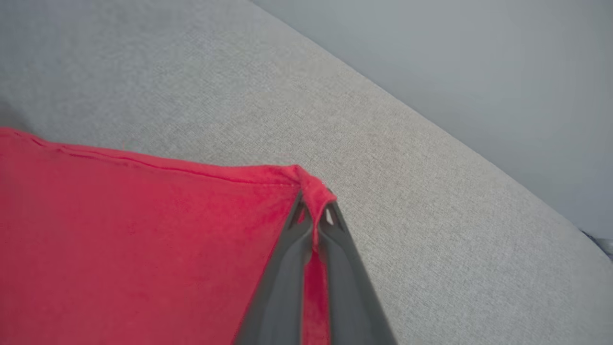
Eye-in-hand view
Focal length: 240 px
For this image, determine the depth of the garment @ (143,239). [m]

0.169 m

Is point (92,185) nearer the camera than point (114,137) is? Yes or no?

yes

i need the depth for point (468,268)
[m]

0.225 m

Which has more distance from the camera: point (427,51) or point (418,257)?

point (427,51)

Judge whether point (339,120) lies more than 0.19 m away from the camera. Yes or no?

yes

Now find how far the garment @ (143,239) is from point (427,51). [m]

0.479 m

Work out how far point (498,199) is from the camera's viewpoint. [m]

0.268 m

